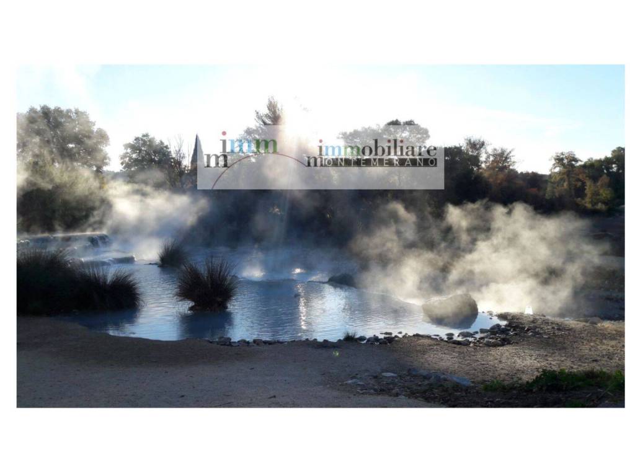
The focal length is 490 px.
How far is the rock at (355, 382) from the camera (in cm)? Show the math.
Edges: (344, 382), (364, 382)
True span ≈ 17.5 cm
Apparent span = 364 − 344 = 20 px
Depth = focal length × true span / apparent span = 490 × 17.5 / 20 = 428.8 cm
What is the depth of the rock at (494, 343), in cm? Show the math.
Edges: (482, 343), (502, 343)
True span ≈ 25.0 cm
Apparent span = 502 − 482 = 20 px
Depth = focal length × true span / apparent span = 490 × 25.0 / 20 = 612.5 cm
